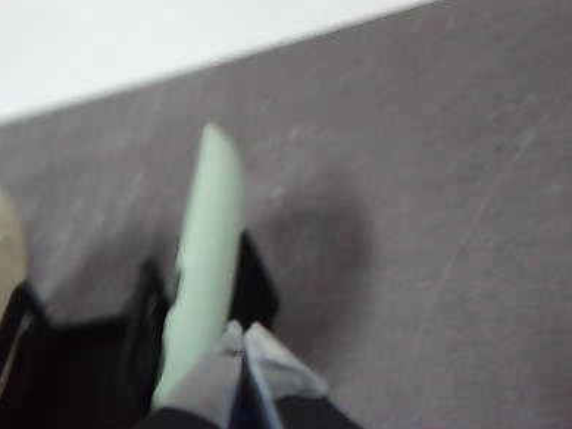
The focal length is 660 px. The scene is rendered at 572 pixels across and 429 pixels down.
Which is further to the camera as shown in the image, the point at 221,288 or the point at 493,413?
the point at 493,413

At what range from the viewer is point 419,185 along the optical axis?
540 mm

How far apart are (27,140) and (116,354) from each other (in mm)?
401

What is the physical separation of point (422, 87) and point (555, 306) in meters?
0.278

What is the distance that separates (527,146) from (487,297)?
0.505ft

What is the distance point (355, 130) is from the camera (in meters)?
0.619

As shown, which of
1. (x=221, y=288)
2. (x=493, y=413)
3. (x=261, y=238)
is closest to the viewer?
(x=221, y=288)

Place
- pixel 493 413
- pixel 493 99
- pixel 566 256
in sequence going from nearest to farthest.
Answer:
pixel 493 413, pixel 566 256, pixel 493 99

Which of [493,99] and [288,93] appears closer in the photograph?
[493,99]

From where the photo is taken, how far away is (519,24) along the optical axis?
26.14 inches

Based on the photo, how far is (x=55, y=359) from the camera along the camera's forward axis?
505 millimetres

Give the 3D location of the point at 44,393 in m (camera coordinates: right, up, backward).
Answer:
(-0.180, -0.134, -0.486)

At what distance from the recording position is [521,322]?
0.425 m

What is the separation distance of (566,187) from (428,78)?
196 millimetres

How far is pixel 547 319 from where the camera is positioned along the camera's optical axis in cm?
42.1

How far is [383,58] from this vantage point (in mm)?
694

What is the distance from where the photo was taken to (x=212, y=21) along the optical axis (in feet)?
2.549

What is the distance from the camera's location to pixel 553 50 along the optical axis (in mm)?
618

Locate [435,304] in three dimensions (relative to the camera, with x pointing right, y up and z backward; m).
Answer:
(0.100, -0.061, -0.452)

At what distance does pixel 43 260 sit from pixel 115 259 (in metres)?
0.081

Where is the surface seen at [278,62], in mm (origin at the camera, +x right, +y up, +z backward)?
(-9, 173, -755)

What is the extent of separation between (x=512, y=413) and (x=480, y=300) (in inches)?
3.26

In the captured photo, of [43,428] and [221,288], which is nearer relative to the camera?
[221,288]
